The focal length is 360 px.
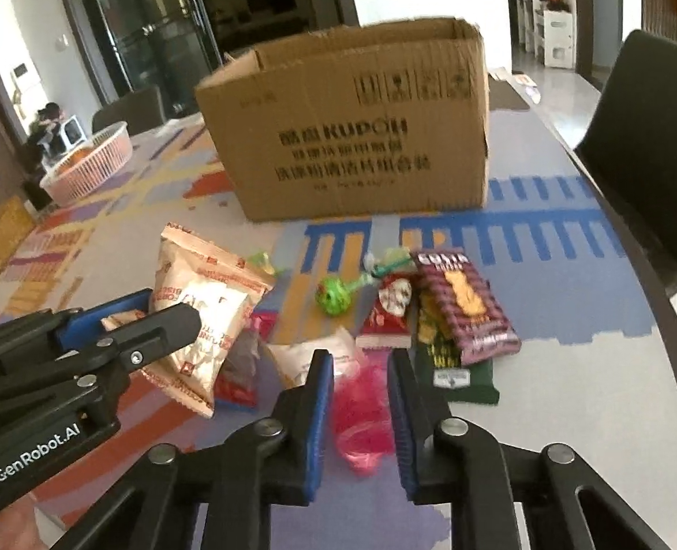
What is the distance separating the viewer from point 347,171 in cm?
28.8

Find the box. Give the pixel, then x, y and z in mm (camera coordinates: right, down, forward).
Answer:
(355, 120), at (12, -116, 250)

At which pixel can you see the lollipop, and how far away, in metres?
[335, 296], 0.239 metres

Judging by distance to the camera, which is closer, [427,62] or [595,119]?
[427,62]

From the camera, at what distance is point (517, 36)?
2949mm

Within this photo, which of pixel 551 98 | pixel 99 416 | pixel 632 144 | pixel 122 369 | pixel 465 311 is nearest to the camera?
pixel 99 416

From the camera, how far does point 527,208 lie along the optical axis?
28.2cm

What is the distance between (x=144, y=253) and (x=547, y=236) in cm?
42.1

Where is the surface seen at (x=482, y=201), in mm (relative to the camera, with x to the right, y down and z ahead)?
(124, -63, 286)

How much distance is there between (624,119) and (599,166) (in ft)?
0.46

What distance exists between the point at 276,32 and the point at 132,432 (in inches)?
143.00

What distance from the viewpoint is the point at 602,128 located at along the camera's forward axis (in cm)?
57.8

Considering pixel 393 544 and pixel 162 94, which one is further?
pixel 162 94

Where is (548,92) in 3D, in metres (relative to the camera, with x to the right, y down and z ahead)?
(1.631, -1.437, 2.171)

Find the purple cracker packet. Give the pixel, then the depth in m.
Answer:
[464, 307], 0.203 m

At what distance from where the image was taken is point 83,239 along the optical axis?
1.516ft

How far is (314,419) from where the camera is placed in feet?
0.27

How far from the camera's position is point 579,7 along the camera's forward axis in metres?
1.94

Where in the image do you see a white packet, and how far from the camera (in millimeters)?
(297, 356), 178 millimeters

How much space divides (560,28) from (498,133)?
3.34 metres

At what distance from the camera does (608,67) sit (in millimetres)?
2123

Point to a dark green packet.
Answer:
(456, 368)

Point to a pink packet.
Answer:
(362, 408)
